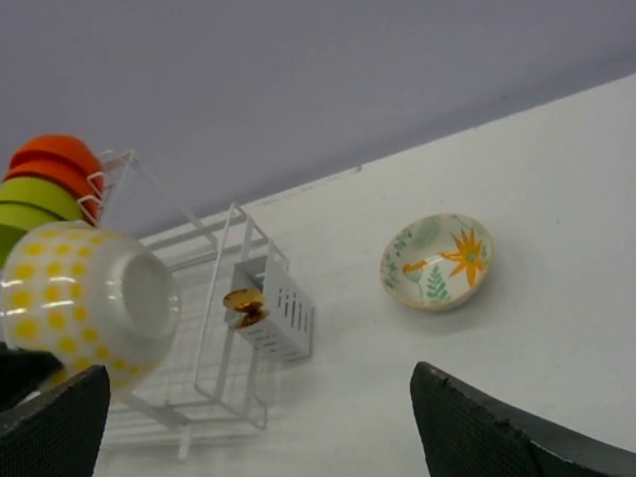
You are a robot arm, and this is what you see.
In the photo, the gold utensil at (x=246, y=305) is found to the left of the gripper.
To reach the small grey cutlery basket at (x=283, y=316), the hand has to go right.
